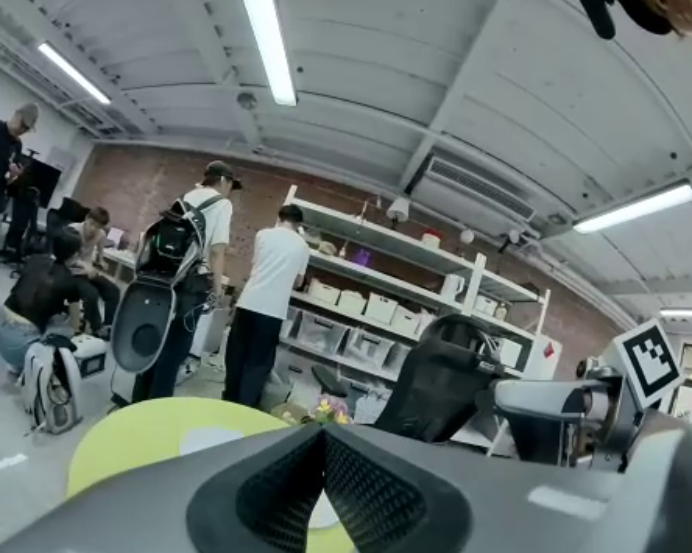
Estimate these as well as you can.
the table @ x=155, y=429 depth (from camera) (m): 0.29
